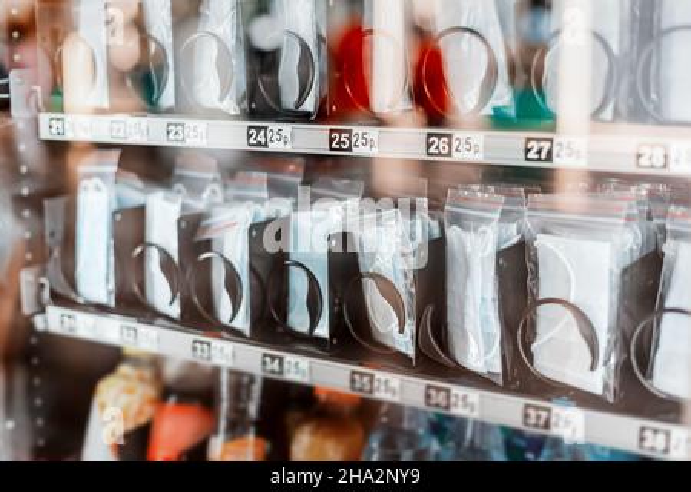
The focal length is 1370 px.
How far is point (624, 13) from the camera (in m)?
1.529
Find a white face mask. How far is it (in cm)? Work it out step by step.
Pixel: (585, 294)
Edges: (573, 239), (573, 386)
Span in the image = 386 - 239 = 147 px
Real span ≈ 16.7 cm
Depth = focal length · real span / span in the image = 1370 · 16.7 / 147 = 155.6 cm
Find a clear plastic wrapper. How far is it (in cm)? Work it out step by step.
Pixel: (579, 286)
Edges: (578, 388), (581, 196)
Span in the image = √((581 - 578)² + (388 - 196)²) = 192 px
Real span ≈ 21.8 cm
Depth = focal length · real span / span in the image = 1370 · 21.8 / 192 = 155.6 cm
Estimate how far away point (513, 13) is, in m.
1.611
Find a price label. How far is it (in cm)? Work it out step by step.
Pixel: (452, 400)
Edges: (426, 392), (478, 408)
Span in the image = √((478 - 426)² + (408 - 392)²) = 54 px
Real span ≈ 6.4 cm
Depth = focal length · real span / span in the image = 1370 · 6.4 / 54 = 162.4 cm
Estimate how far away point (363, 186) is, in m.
1.815
